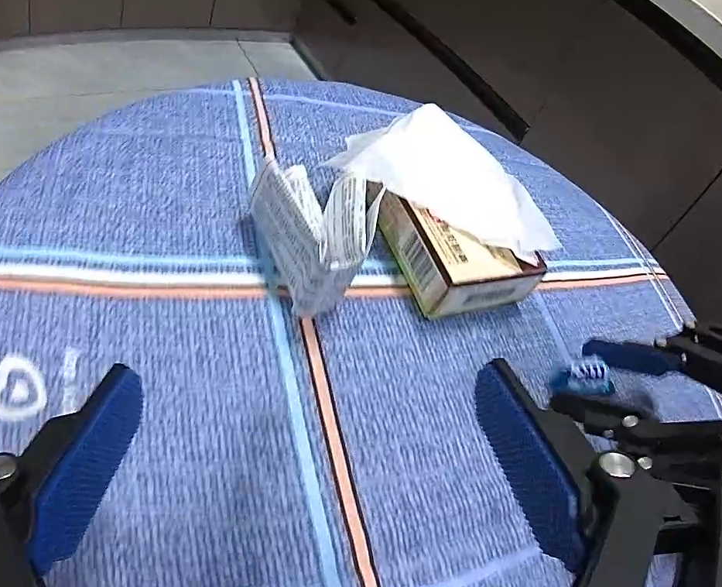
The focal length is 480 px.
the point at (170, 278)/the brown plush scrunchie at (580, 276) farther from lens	Not visible.
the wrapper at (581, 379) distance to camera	24.9 cm.
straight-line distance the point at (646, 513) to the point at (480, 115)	100.0 cm.
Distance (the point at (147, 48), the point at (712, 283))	160.4 cm.
